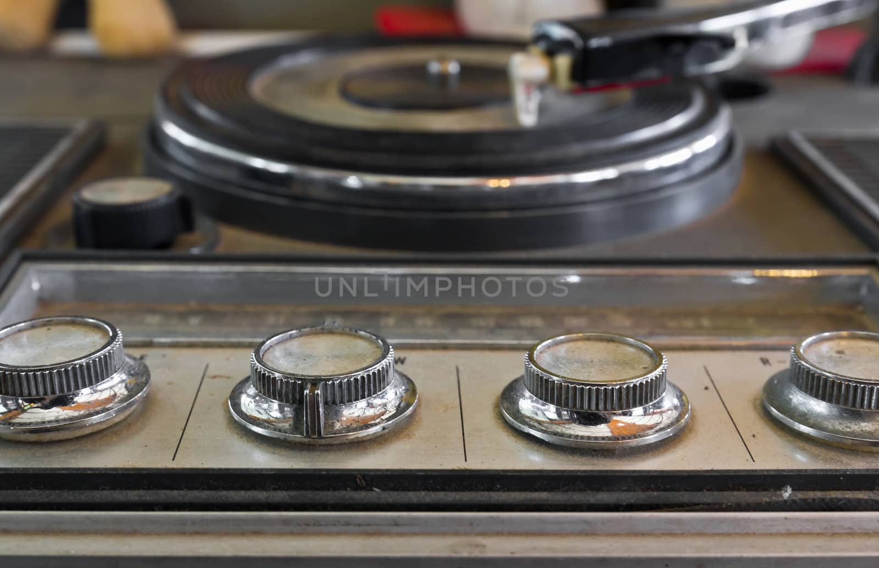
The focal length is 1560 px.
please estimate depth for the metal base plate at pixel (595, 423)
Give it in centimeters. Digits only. 34.9
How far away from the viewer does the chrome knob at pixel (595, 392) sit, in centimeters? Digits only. 34.6
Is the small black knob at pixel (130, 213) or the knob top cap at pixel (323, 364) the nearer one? knob top cap
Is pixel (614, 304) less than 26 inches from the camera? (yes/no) Yes.
